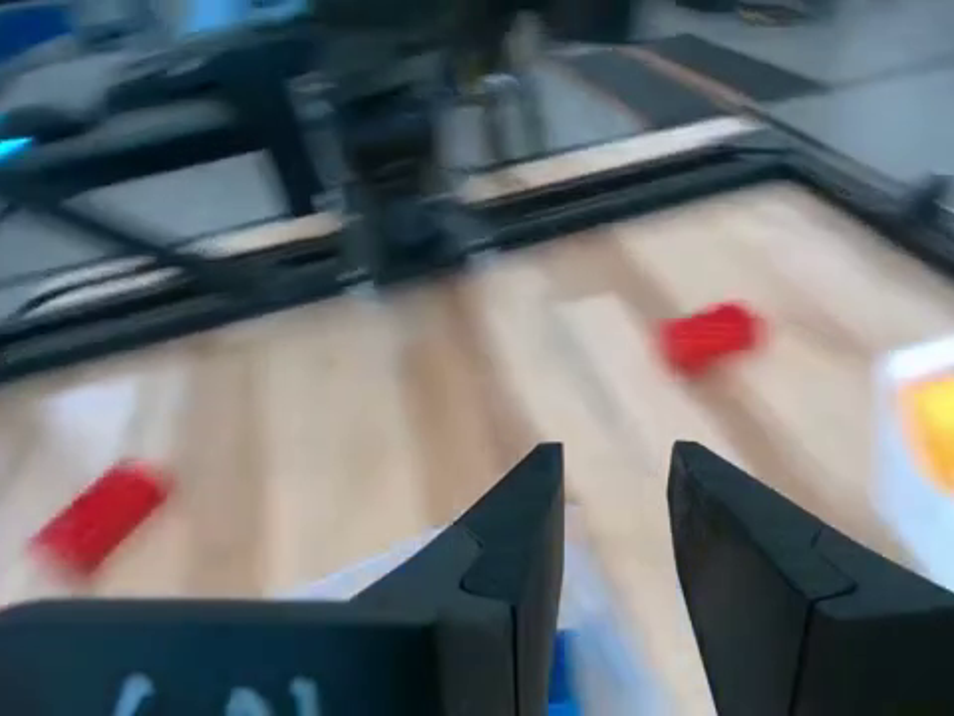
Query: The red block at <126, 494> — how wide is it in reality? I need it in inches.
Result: 1.4
